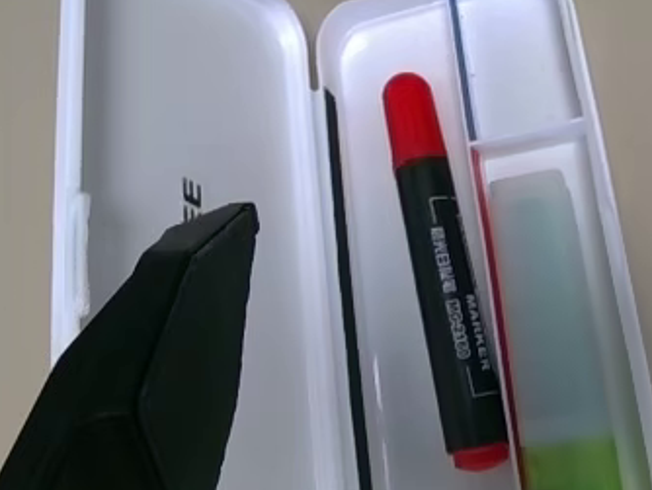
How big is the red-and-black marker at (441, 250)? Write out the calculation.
Physical size ~ 12.5 cm
Endpoints: (409, 72), (482, 470)
Apparent size = sqrt((482 - 409)**2 + (470 - 72)**2) = 405 px
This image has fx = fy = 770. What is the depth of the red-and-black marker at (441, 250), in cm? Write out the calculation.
Depth = focal length * physical size / apparent size = 770 * 12.5 / 405 = 23.8 cm
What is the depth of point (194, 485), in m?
0.09
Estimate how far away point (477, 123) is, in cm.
25.1
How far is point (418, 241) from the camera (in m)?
0.23
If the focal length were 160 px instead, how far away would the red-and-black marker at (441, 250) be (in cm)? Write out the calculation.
Depth = focal length * physical size / apparent size = 160 * 12.5 / 405 = 4.9 cm
